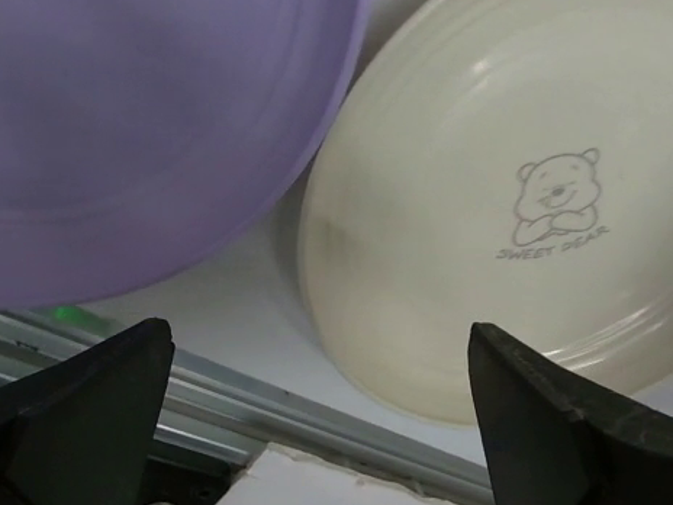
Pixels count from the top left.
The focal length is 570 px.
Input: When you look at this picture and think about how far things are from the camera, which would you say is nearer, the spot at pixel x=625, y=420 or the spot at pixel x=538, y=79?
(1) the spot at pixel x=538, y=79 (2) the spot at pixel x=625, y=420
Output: 2
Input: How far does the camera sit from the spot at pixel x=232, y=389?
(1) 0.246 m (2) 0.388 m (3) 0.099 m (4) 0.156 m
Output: 1
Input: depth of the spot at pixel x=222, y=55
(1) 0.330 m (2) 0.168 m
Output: 2
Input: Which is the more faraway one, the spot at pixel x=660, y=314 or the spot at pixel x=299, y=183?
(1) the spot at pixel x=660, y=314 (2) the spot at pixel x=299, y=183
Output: 1
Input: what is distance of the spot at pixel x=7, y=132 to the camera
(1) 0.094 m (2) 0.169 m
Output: 2
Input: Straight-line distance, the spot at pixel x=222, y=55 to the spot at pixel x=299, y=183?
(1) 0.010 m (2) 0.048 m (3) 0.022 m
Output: 2
